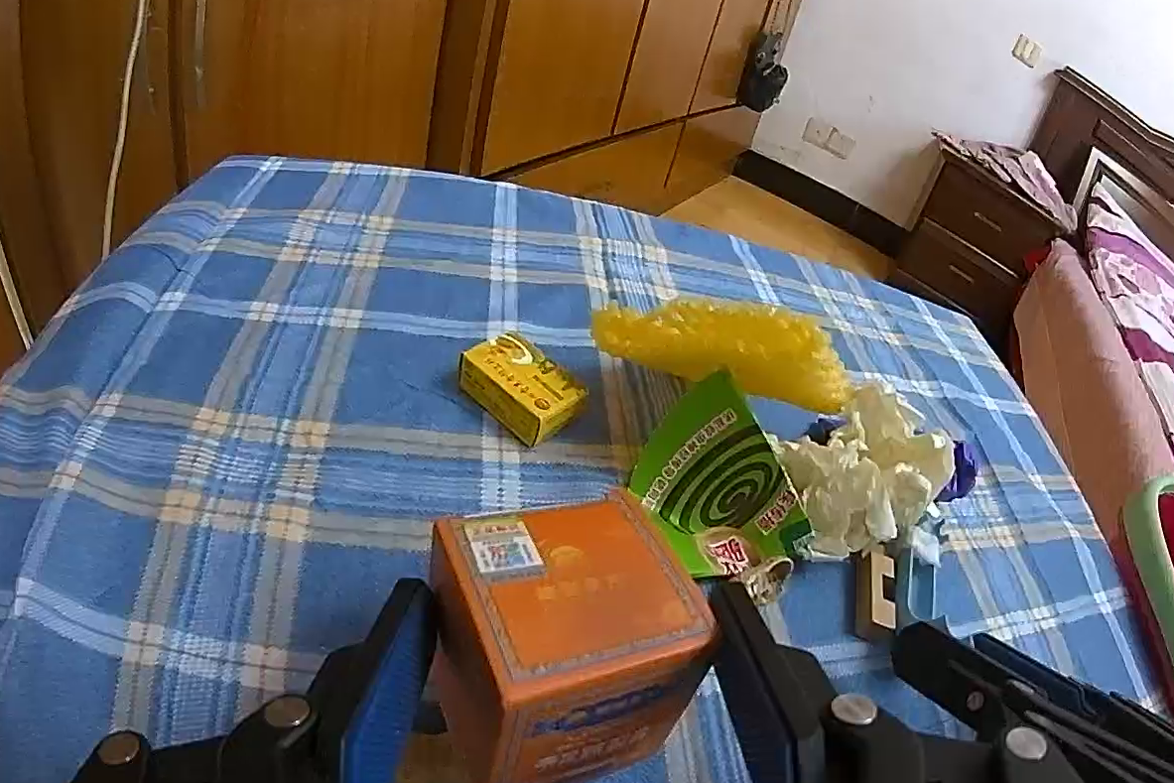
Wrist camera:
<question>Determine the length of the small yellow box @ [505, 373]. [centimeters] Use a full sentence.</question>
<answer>The actual length of the small yellow box @ [505, 373] is close to 4.4 cm.</answer>
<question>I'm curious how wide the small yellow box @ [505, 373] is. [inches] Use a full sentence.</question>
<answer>For the small yellow box @ [505, 373], the width is 1.2 in.</answer>
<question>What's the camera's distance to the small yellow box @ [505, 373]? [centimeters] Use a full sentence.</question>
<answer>In camera coordinates, the small yellow box @ [505, 373] has a depth of 21.5 cm.</answer>
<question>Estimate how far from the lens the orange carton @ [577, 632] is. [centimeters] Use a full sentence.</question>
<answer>Looking through the camera, the orange carton @ [577, 632] is about 9.8 cm away.</answer>
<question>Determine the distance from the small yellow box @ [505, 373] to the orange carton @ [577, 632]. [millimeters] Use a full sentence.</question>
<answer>The distance from the small yellow box @ [505, 373] to the orange carton @ [577, 632] is 132 mm.</answer>
